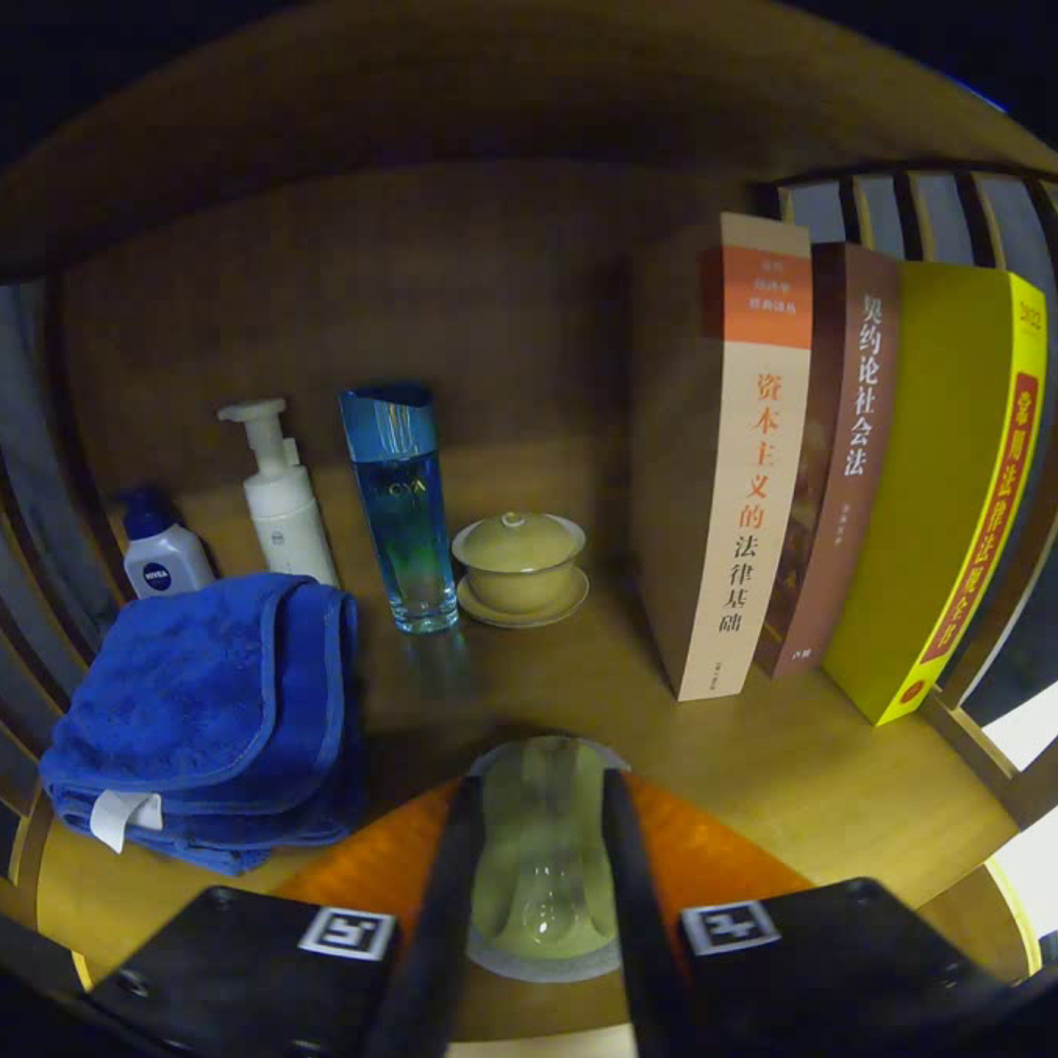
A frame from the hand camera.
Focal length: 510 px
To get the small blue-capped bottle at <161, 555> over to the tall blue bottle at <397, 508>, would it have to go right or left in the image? right
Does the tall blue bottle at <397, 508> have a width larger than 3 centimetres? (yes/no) yes
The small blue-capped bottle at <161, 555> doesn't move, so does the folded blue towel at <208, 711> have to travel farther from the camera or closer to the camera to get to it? farther
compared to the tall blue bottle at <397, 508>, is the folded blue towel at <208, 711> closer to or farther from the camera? closer
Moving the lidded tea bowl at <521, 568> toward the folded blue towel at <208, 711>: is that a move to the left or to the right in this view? left
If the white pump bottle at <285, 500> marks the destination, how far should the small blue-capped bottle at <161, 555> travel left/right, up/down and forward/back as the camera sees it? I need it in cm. right 10.0, then up 3.7, then forward 0.5
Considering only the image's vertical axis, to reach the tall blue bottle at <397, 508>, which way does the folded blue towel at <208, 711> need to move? up
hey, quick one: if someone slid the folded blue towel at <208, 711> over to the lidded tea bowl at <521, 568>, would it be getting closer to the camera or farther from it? farther
